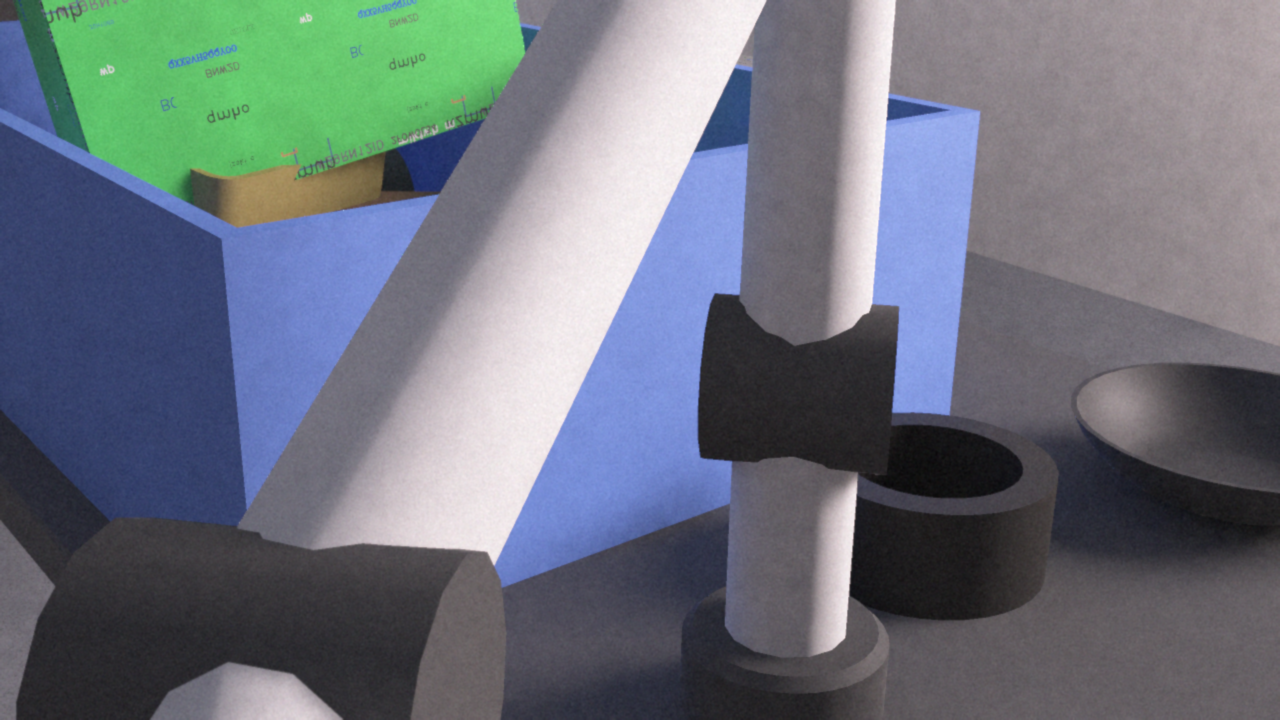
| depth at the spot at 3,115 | 0.655 metres |
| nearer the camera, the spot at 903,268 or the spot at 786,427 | the spot at 786,427 |
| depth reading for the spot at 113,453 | 0.614 metres |
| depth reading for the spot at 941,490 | 0.647 metres |
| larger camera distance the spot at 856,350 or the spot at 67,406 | the spot at 67,406 |
